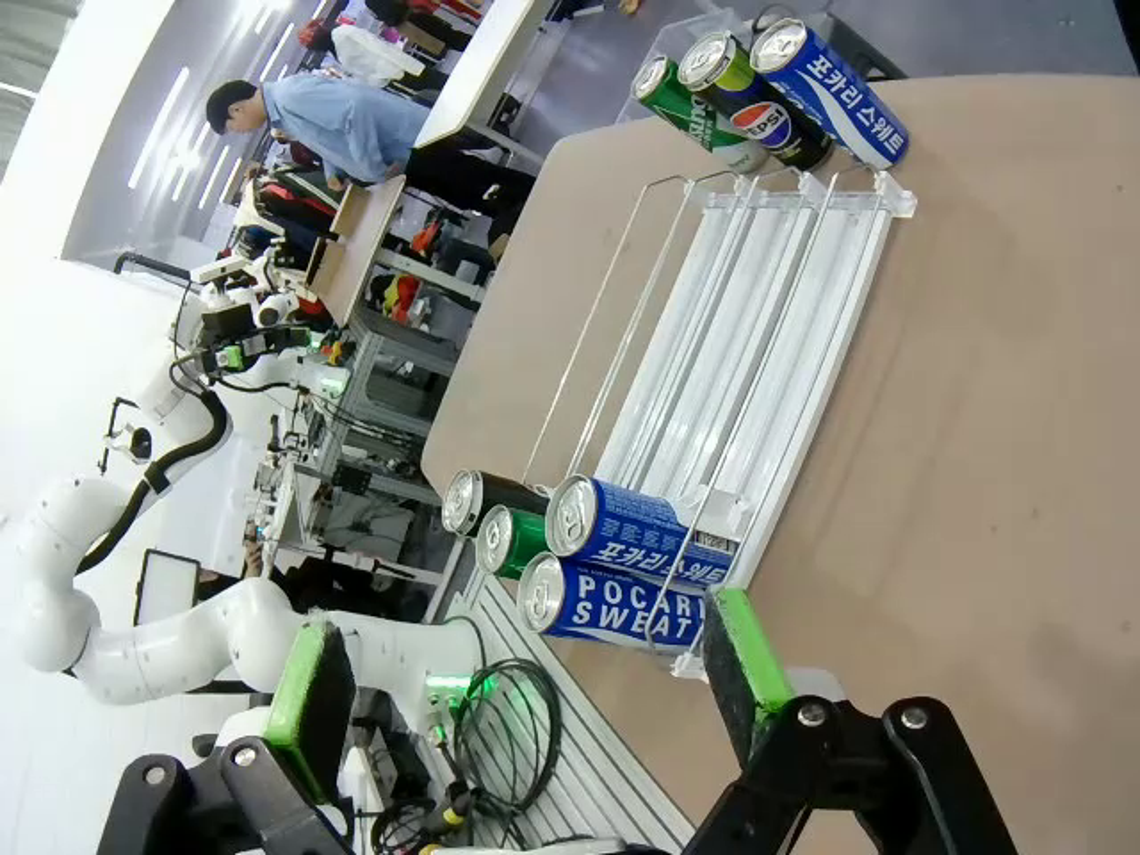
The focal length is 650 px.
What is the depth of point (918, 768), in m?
0.08
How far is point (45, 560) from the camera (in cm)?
64.9
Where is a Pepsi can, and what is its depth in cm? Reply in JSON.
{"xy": [715, 70], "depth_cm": 42.3}
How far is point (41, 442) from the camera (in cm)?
242.7
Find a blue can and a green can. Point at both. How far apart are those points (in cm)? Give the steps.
Blue can: at (793, 57), depth ≈ 36.5 cm
Green can: at (512, 535), depth ≈ 45.5 cm
Gap across the image ≈ 37.7 cm
Depth gap = 45.5 - 36.5 = 9.0 cm
Total distance = √(gap across the image² + depth gap²) = √(37.7² + 9.0²) = 38.8 cm
